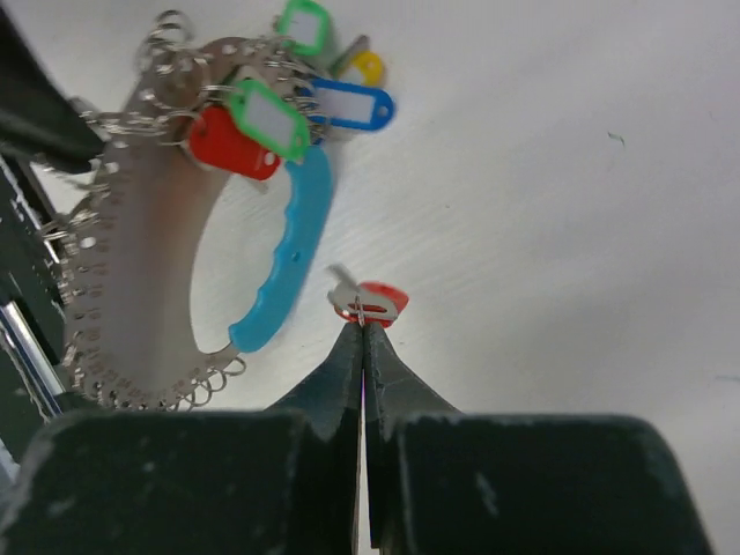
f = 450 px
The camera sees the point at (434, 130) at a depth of 23.5 centimeters.
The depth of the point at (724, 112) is 21.0 centimeters.
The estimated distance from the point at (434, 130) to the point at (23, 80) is 17.2 centimeters.
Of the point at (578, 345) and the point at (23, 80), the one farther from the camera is the point at (578, 345).
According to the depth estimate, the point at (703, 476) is 23.6 centimeters from the camera.
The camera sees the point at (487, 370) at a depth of 24.9 centimeters.
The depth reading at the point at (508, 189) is 23.3 centimeters.
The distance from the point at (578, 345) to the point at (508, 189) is 9.1 centimeters.
